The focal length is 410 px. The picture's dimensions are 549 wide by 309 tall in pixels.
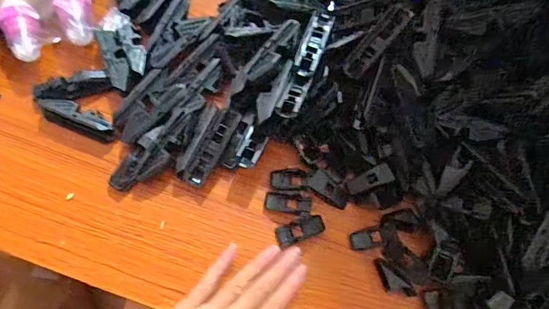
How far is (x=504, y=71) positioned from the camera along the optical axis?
0.349 metres

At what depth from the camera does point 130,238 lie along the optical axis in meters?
0.354

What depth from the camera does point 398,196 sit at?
1.172 ft

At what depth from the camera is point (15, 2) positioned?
1.207 ft

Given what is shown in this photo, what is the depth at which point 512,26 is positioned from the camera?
35.2cm

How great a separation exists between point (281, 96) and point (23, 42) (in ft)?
0.777

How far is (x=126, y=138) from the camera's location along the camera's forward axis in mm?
362

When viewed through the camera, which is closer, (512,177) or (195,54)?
(512,177)

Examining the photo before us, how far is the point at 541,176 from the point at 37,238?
1.366ft

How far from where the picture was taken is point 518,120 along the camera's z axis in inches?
13.41

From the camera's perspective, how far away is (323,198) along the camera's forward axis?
14.36 inches

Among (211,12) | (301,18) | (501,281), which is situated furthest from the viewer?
(211,12)

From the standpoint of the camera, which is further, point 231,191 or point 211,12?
point 211,12

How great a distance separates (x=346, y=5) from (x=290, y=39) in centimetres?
7.2

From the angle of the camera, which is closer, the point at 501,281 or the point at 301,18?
the point at 501,281

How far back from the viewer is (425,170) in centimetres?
35.1

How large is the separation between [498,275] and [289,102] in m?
0.216

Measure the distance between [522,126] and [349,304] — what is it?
0.205 metres

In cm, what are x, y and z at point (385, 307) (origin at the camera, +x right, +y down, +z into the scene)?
(9.3, 12.8, 34.3)

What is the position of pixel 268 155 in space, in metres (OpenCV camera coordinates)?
(-0.005, 0.001, 0.373)

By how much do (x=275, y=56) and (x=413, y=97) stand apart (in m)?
0.122

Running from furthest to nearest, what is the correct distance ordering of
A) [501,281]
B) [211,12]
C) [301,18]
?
[211,12] → [301,18] → [501,281]

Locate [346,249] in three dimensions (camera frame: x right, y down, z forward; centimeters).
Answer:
(6.2, 8.2, 35.5)
